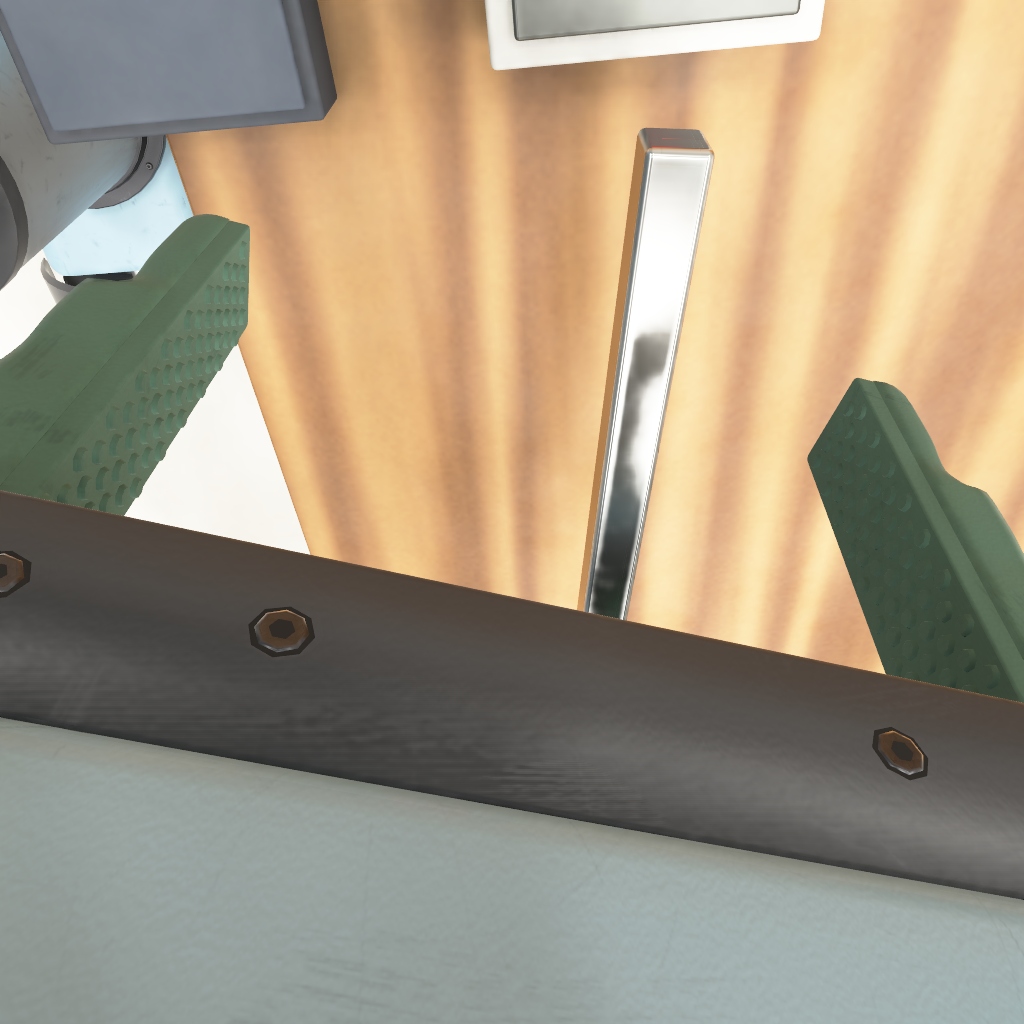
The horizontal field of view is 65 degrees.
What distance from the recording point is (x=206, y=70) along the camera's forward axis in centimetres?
26.6

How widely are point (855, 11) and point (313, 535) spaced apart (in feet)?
1.111

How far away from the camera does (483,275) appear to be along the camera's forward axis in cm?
34.5

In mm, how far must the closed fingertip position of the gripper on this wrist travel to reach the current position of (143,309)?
70

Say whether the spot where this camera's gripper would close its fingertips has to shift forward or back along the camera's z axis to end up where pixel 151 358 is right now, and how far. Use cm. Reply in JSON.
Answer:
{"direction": "back", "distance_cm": 4.4}

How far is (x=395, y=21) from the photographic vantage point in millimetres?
283

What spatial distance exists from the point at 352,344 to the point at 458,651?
32.4 centimetres

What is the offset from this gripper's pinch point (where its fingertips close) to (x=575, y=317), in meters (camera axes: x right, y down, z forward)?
(0.021, -0.056, 0.207)

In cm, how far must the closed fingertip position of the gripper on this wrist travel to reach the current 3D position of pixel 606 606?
14.4

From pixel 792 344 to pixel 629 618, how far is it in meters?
0.194

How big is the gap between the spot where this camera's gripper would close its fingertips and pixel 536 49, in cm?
14.6

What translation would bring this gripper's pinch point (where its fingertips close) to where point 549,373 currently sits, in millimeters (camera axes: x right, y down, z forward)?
(10, -35, 226)

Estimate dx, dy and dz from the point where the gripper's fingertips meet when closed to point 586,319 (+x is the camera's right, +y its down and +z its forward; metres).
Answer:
(0.026, -0.056, 0.208)

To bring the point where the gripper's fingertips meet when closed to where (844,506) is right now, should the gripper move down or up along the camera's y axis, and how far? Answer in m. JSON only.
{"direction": "down", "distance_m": 0.029}

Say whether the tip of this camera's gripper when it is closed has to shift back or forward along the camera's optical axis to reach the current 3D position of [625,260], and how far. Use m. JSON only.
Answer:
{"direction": "forward", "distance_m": 0.055}

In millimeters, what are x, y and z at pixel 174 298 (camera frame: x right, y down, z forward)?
(-48, -30, 114)

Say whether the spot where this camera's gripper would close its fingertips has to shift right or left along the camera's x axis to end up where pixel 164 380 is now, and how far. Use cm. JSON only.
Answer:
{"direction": "left", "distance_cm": 5.5}

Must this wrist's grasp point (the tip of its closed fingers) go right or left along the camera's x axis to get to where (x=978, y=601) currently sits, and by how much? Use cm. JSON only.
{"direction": "right", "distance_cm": 5.4}

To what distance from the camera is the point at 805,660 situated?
0.234ft

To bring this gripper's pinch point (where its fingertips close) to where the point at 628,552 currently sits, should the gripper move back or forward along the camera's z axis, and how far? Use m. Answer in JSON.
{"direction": "forward", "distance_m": 0.110}
